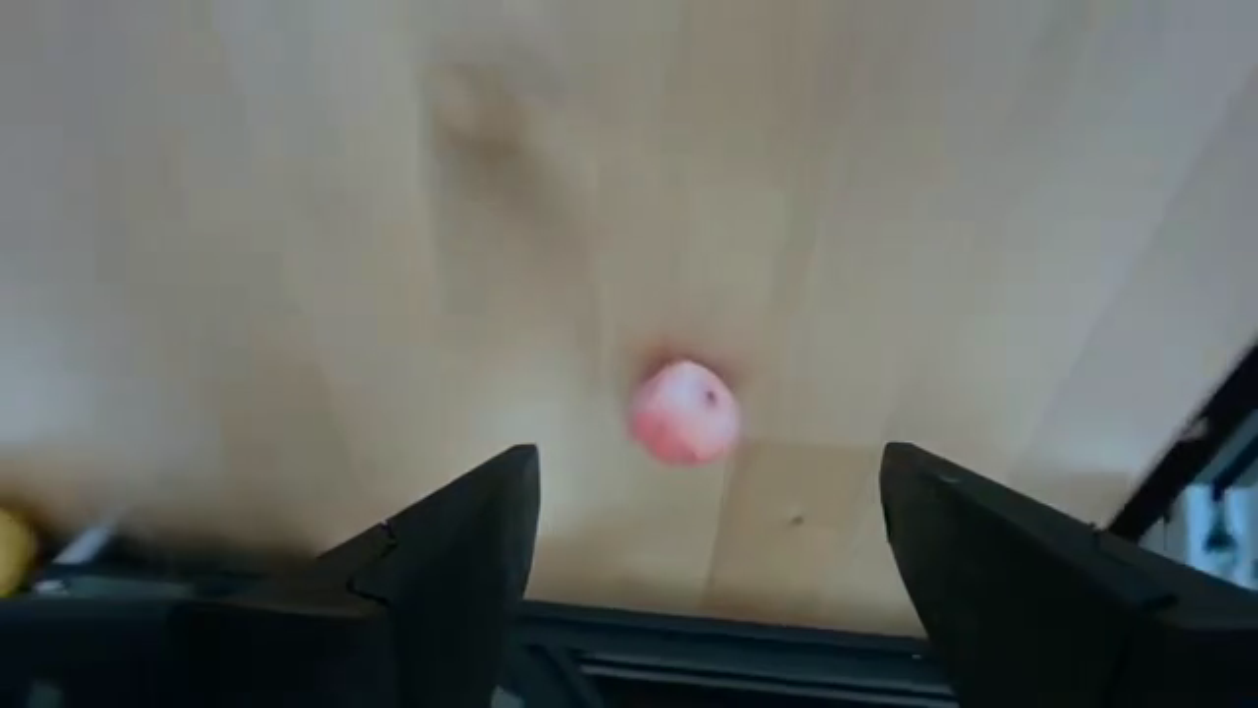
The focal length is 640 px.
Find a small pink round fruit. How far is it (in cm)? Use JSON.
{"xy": [683, 415], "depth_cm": 21.3}
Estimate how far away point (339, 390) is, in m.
0.219
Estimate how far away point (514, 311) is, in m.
0.200
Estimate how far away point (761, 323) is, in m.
0.201
